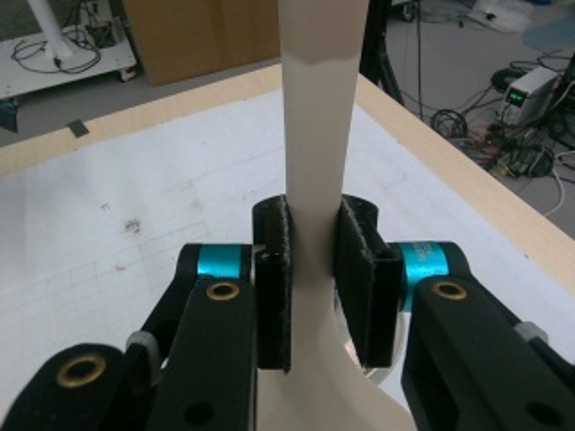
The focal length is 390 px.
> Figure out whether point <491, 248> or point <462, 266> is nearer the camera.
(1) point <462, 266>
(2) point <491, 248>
(1)
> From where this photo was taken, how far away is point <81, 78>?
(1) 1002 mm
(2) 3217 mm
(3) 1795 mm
(3)
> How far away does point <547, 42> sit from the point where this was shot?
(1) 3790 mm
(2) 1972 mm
(2)
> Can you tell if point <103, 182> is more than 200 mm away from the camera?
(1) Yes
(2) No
(1)
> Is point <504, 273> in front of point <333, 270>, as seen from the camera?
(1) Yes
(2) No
(2)
